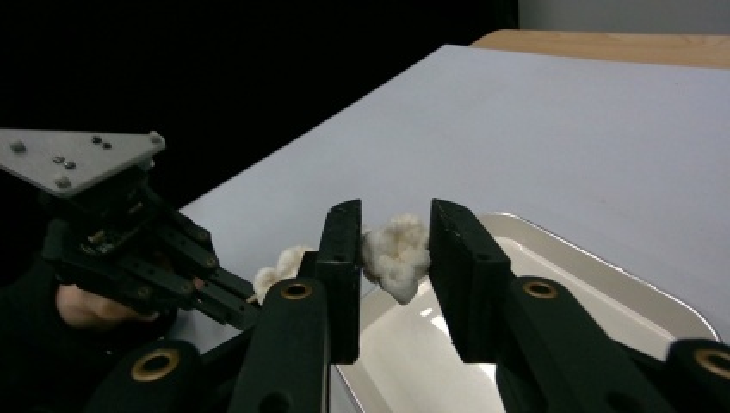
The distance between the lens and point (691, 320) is 166 millimeters.
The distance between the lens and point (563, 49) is 462 millimeters.
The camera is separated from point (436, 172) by 351 millimeters.
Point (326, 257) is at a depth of 77 millimeters.
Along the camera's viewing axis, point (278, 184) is 458 millimeters out.
